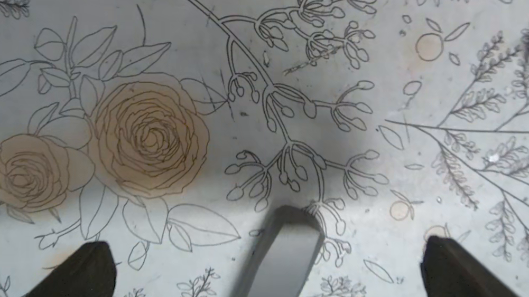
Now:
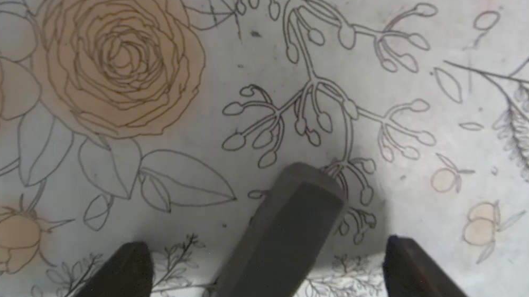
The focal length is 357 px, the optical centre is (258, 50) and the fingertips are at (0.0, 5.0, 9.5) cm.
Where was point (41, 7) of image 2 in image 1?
[94, 110]
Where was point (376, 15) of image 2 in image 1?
[330, 92]
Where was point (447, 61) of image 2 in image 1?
[388, 120]
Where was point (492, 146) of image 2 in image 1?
[434, 181]
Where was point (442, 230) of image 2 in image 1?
[405, 250]
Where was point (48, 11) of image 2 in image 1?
[98, 112]
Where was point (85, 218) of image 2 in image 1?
[129, 260]
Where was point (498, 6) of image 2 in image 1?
[419, 76]
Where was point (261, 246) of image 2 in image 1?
[262, 273]
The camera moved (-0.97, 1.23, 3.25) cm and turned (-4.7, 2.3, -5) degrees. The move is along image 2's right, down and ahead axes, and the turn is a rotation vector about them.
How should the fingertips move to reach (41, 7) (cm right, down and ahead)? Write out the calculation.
In image 1: (94, 110)
Lens distortion: small, but non-square pixels can throw off triangulation
Depth by eye ≈ 7.6 cm
Right of the camera = (x − centre x) × depth ÷ focal length = (41 − 258) × 7.6 ÷ 357 = -4.6 cm
Down from the camera = (y − centre y) × depth ÷ focal length = (7 − 50) × 7.6 ÷ 357 = -0.9 cm
Offset = (right, down, depth) − fingertips = (-4.6, -0.9, 7.6) − (0.0, 5.0, 9.5) = (-4.6, -5.9, -1.9) cm
Between the fingers? no
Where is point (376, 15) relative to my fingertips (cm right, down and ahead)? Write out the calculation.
In image 1: (330, 92)
Lens distortion: small
Without the rotation = (330, 92) rotated by (4.7, -2.3, 5) degrees = (312, 68)
Disparity in x = 312 − 376 = -64 px
Pixels from centre = 312 − 258 = 54 px
Depth = (focal length × move right − pixels from centre × move ahead) ÷ disparity = (357 × (-0.97) − 54 × 3.25) ÷ (-64) = (-346.29 − 175.5) ÷ (-64) = -521.79 ÷ (-64) = 8.2 cm
Right of the camera = (x − centre x) × depth ÷ focal length = (376 − 258) × 8.2 ÷ 357 = 2.7 cm
Down from the camera = (y − centre y) × depth ÷ focal length = (15 − 50) × 8.2 ÷ 357 = -0.8 cm
Offset = (right, down, depth) − fingertips = (2.7, -0.8, 8.2) − (0.0, 5.0, 9.5) = (2.7, -5.8, -1.3) cm
Between the fingers? no
